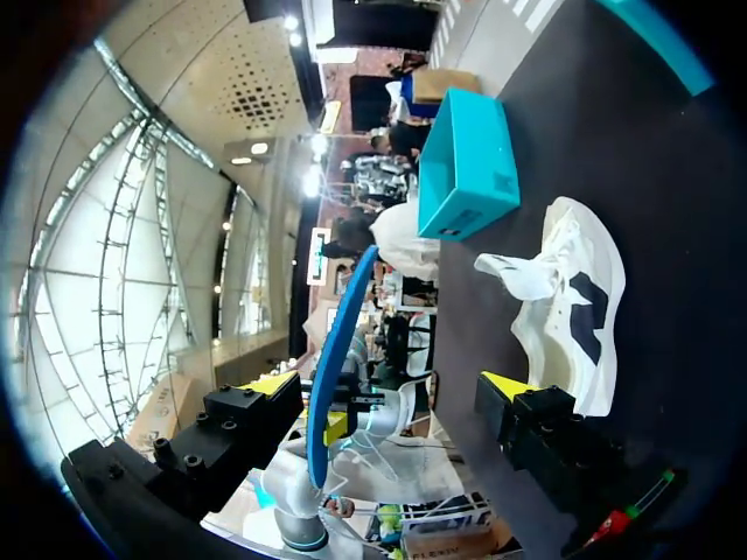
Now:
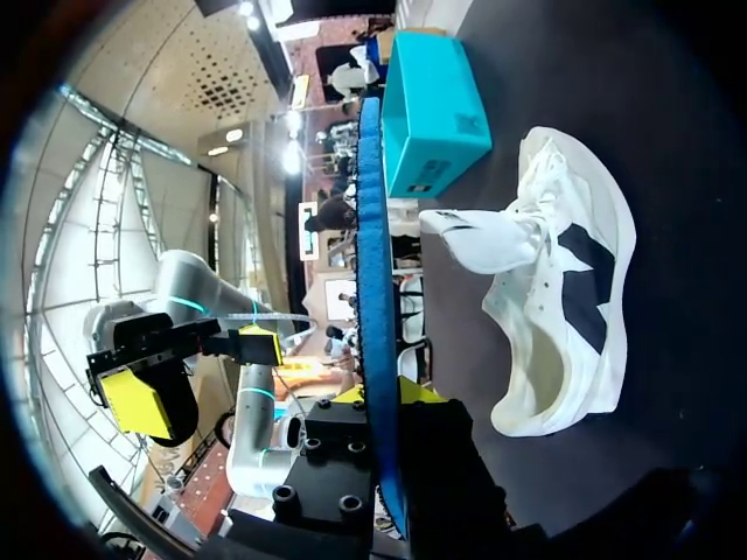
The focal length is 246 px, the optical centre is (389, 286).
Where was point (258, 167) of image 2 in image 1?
[278, 184]
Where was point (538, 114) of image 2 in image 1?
[561, 183]
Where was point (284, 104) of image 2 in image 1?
[312, 126]
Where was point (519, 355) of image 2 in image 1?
[535, 366]
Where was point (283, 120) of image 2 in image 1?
[309, 142]
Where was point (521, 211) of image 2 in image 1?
[545, 261]
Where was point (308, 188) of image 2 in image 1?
[324, 214]
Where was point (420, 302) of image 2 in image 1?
[427, 338]
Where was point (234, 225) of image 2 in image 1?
[245, 238]
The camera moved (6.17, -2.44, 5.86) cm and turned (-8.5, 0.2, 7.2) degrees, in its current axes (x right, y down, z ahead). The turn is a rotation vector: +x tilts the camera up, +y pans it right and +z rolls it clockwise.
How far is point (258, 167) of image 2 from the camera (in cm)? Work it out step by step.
Same point in image 1: (278, 184)
Lens distortion: too large to triangulate
Estimated depth ≈ 507.3 cm
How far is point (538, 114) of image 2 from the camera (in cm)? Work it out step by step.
Same point in image 1: (561, 183)
Lens distortion: too large to triangulate
Estimated depth ≈ 20.6 cm
